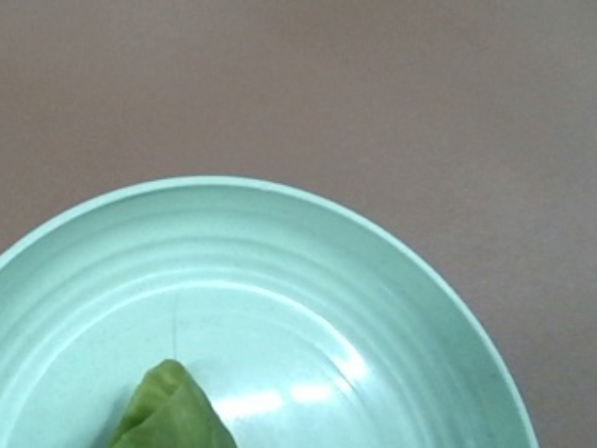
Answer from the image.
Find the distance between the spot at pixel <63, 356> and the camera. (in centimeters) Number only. 20.3
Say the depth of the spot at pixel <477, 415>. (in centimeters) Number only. 23.7
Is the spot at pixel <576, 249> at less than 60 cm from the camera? Yes.
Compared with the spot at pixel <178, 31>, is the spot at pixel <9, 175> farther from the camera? No.
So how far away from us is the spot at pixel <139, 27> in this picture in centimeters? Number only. 26.6
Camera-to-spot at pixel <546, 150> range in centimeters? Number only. 32.3
